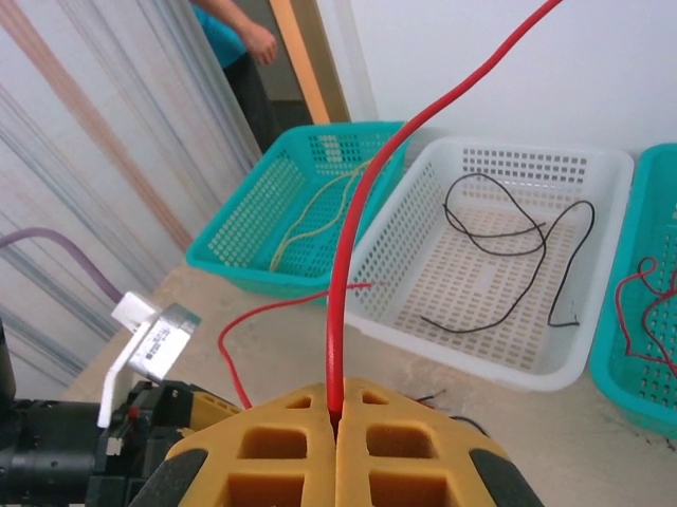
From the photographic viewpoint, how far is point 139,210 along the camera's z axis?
77.2cm

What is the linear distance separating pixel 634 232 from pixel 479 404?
23.9cm

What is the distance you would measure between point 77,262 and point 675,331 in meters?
0.842

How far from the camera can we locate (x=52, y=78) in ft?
2.026

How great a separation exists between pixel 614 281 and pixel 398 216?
26.3 cm

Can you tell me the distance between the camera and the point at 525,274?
1.780 ft

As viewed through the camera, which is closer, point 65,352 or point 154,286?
point 65,352

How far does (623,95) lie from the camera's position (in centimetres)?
56.9

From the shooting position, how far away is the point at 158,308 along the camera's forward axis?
267mm

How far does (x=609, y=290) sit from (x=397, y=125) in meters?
0.416

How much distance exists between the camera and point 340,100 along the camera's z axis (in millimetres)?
826

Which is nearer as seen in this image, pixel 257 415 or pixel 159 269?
pixel 257 415

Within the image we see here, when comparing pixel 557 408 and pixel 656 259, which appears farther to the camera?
pixel 656 259

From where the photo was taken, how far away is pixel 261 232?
0.729 m

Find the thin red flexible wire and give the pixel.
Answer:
(344, 264)

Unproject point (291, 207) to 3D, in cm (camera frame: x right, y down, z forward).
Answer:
(-8.4, -8.2, 78.3)

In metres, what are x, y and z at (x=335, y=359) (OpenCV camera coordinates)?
(0.000, 0.022, 0.085)

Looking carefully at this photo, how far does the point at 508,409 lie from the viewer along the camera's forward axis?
443 millimetres
